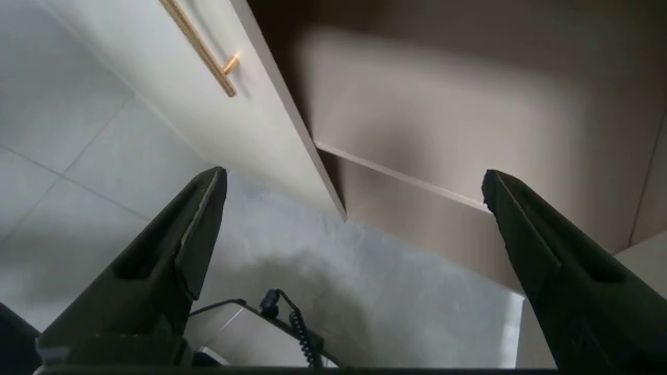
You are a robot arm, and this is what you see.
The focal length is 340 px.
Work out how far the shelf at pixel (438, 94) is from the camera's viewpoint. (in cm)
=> The depth is 53 centimetres.
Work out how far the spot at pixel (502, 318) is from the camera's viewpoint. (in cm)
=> The depth is 72 centimetres.
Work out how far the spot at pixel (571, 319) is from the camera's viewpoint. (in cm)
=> The depth is 8 centimetres.
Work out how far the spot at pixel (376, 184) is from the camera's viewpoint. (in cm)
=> The depth is 78 centimetres.
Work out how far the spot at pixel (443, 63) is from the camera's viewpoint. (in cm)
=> The depth is 55 centimetres.
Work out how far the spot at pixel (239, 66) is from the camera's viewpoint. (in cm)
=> The depth is 37 centimetres.
